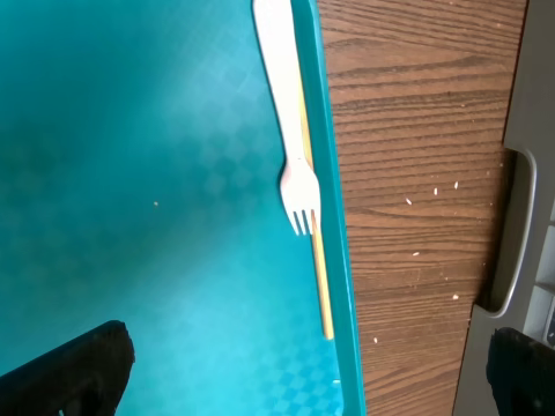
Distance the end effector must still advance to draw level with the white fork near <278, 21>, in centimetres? 17.1 centimetres
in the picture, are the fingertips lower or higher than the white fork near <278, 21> Lower
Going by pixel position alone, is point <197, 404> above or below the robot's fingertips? Below
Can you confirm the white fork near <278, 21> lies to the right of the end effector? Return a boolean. False
